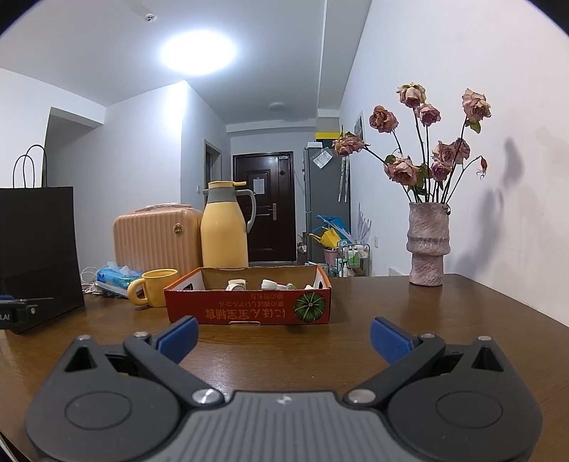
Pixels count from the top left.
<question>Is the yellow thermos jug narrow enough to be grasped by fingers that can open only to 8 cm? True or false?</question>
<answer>false</answer>
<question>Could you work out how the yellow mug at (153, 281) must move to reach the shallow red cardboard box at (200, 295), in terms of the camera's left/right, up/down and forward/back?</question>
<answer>right by 15.4 cm, down by 1.5 cm, back by 9.3 cm</answer>
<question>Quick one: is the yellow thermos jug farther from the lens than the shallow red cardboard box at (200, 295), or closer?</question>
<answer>farther</answer>
